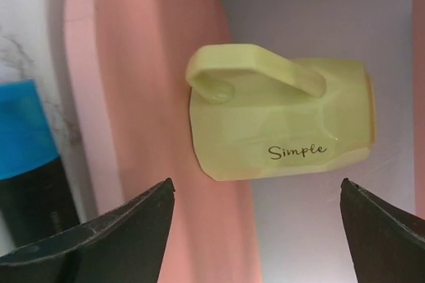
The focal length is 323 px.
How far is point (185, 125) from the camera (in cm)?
19.8
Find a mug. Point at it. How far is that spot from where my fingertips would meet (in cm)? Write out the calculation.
Where the fingertips would meet: at (255, 186), depth ≈ 14.9 cm
Mug: at (278, 111), depth ≈ 19.0 cm
Ahead = object depth − fingertip depth = 19.0 − 14.9 = 4.1 cm
Right of the fingertips ≈ 1.3 cm
Down from the fingertips ≈ -3.8 cm
Distance = √(ahead² + right² + down²) = √(4.1² + 1.3² + (-3.8)²) = 5.7 cm
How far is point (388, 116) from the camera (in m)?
0.308
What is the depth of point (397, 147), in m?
0.313
